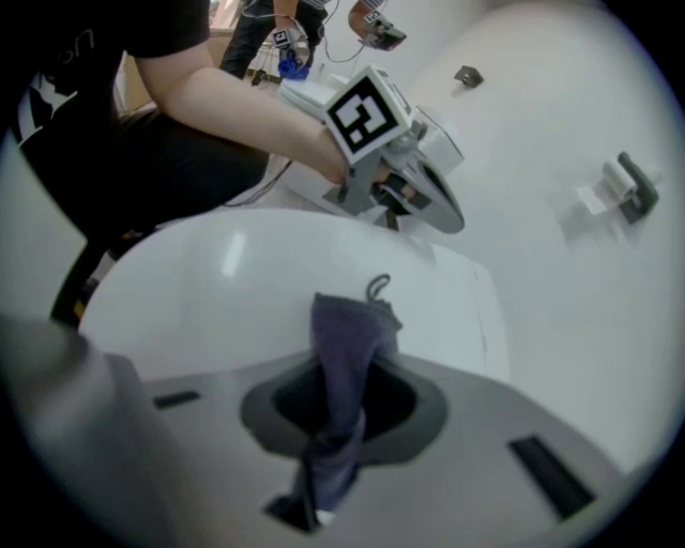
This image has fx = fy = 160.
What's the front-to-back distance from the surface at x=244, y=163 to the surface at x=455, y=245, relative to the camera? The surface at x=455, y=245 is farther by 438 mm.
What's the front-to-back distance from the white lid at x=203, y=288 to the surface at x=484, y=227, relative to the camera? The surface at x=484, y=227 is farther by 437 mm.
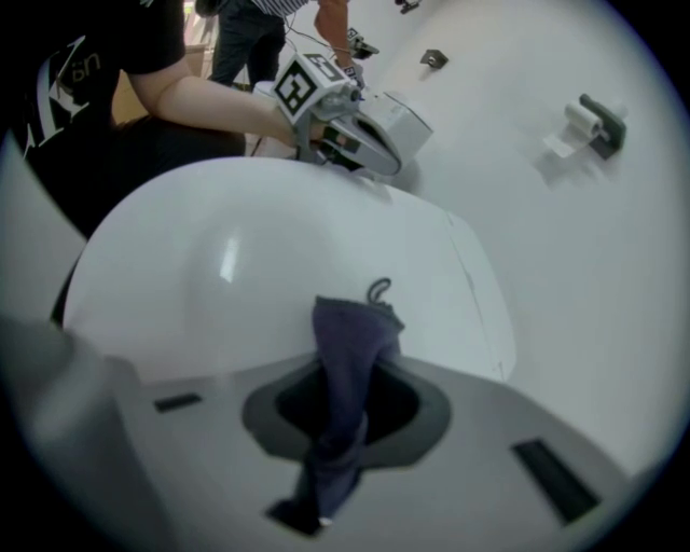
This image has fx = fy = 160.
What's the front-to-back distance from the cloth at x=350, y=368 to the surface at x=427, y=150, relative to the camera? The surface at x=427, y=150 is farther by 630 mm.
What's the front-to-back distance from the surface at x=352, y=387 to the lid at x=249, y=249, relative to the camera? The lid at x=249, y=249 is farther by 38 mm.
